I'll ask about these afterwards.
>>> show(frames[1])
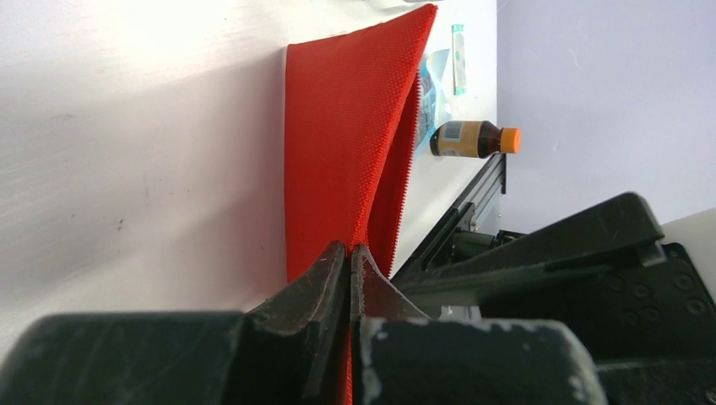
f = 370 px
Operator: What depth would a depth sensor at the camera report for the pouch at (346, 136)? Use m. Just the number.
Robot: 0.156
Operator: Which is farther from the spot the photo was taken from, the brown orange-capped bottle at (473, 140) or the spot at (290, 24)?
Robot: brown orange-capped bottle at (473, 140)
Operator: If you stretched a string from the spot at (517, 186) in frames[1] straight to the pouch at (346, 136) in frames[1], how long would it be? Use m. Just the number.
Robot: 0.696
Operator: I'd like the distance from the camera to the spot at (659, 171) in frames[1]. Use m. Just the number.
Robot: 0.619
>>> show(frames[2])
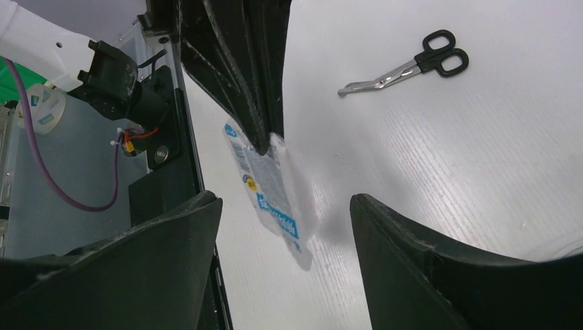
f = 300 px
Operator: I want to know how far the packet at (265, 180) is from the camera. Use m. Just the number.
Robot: 0.204
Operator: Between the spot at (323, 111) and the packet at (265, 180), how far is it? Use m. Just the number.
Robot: 0.205
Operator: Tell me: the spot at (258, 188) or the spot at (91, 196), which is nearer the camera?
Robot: spot at (258, 188)
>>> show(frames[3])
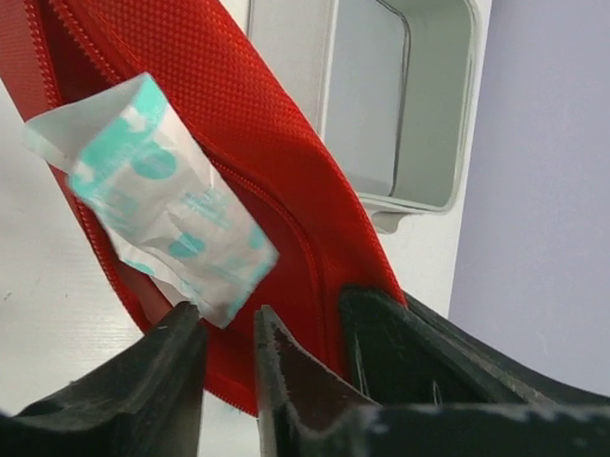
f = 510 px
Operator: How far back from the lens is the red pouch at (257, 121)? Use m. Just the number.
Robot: 0.116
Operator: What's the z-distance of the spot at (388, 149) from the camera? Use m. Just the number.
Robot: 0.588
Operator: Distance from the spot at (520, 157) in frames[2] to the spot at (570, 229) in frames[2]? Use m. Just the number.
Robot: 0.070
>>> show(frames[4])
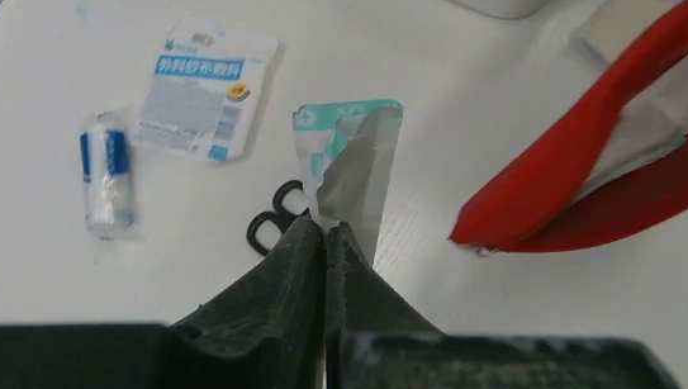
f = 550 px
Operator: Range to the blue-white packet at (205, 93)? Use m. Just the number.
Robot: 0.429
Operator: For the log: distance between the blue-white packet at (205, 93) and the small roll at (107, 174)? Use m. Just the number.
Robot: 0.098
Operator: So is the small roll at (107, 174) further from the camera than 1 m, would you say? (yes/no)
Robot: No
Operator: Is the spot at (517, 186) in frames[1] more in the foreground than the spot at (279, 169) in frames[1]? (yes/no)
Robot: No
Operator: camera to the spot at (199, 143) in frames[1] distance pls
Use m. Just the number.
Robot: 0.197
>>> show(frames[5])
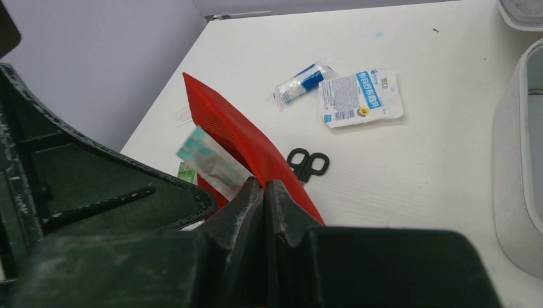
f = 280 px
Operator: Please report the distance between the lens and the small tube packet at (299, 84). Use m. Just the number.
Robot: 0.450
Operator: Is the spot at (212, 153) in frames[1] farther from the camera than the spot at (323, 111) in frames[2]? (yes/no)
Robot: No
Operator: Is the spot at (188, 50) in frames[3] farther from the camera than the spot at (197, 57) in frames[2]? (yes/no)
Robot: No
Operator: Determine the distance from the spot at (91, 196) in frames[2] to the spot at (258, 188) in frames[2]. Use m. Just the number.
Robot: 0.475
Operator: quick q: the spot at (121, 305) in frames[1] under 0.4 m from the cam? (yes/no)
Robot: Yes
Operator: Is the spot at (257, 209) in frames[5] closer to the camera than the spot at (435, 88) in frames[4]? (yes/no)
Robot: Yes
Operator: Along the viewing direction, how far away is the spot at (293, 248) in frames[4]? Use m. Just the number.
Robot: 0.118
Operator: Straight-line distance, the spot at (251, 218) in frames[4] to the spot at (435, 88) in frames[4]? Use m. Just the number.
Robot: 0.173
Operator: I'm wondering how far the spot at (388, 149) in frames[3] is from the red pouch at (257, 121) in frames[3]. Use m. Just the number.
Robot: 0.486
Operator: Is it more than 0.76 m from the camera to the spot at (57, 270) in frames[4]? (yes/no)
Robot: No
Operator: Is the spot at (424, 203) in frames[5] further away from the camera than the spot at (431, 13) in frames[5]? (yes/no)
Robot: No
